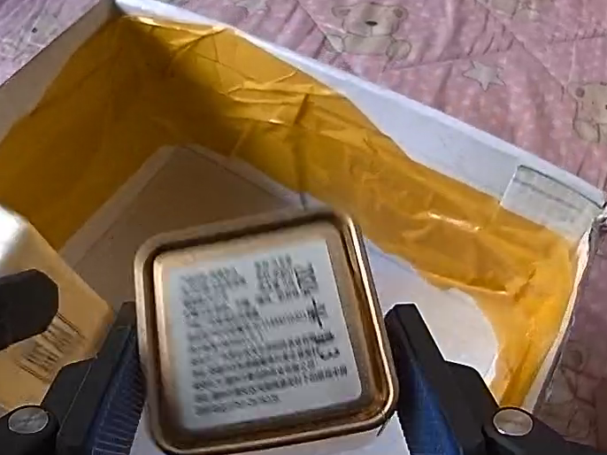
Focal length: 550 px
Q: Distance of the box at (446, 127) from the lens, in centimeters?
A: I'd estimate 17.2 centimeters.
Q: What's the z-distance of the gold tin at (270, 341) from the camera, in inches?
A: 3.6 inches from the camera.
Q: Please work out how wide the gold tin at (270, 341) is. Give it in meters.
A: It measures about 0.044 meters.
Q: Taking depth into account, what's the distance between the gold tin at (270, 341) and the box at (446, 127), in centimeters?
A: I'd say 10.8 centimeters.
